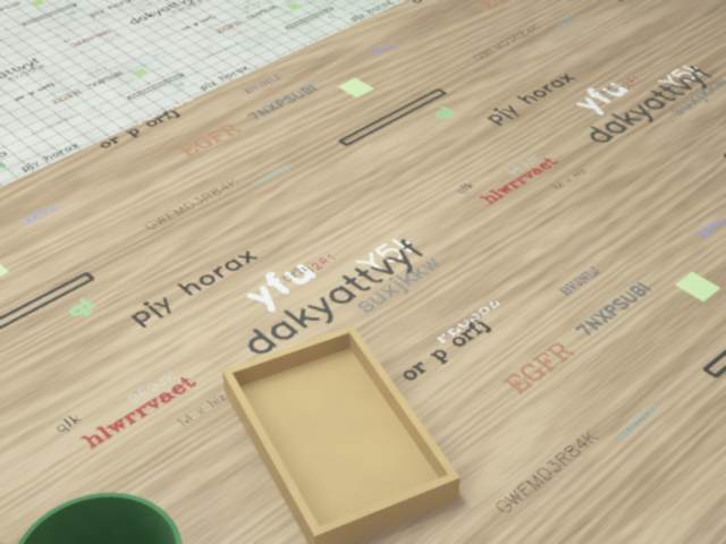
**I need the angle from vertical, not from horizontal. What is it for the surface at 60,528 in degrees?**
2

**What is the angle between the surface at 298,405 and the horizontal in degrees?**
0

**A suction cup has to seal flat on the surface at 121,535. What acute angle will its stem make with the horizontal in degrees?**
4

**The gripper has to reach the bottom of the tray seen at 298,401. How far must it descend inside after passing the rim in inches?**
0.6

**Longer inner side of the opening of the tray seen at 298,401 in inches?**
5.5

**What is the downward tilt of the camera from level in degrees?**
41

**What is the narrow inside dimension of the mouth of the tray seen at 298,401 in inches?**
3.4

